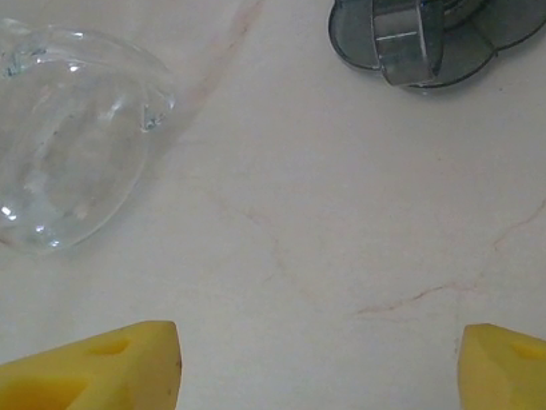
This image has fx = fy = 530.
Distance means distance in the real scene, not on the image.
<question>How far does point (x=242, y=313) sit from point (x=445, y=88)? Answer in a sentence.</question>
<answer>I get 12.1 cm.</answer>
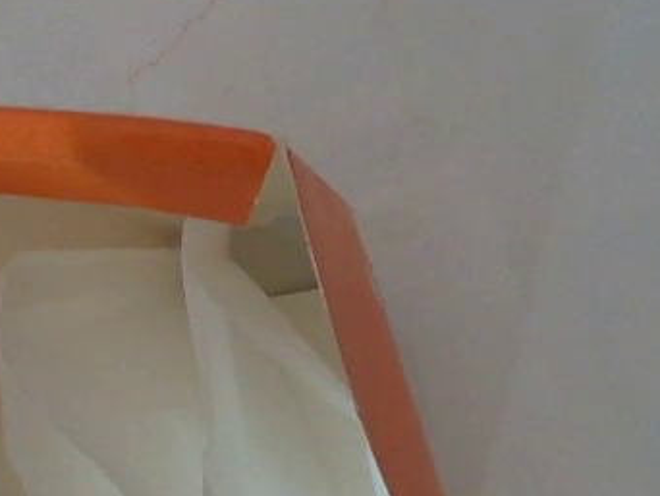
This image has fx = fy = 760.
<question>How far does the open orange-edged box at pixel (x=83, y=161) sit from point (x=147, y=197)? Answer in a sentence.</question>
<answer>I get 0.9 cm.</answer>
